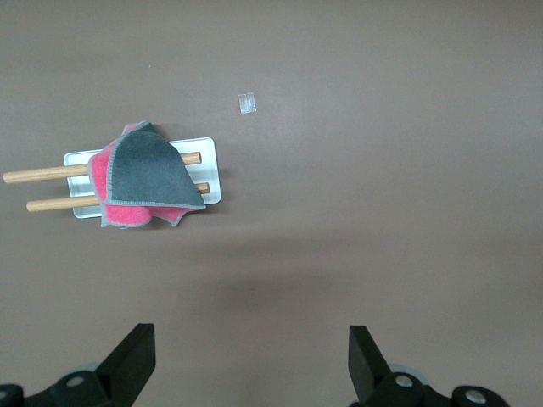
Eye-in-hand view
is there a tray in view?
yes, there is

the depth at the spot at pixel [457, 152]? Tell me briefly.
Measured from the camera, the spot at pixel [457, 152] is 534mm away.

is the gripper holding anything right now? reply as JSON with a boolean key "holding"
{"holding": false}

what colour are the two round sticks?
light tan

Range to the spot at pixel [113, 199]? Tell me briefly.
From the lens, the spot at pixel [113, 199] is about 388mm away.

